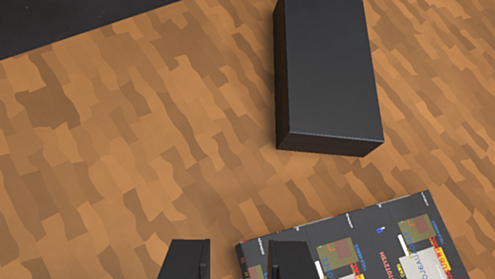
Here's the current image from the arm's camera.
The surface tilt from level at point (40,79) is 0°.
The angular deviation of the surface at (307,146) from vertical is 0°.
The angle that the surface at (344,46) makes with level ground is 0°.
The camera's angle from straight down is 26°.
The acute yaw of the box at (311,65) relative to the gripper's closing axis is 90°.
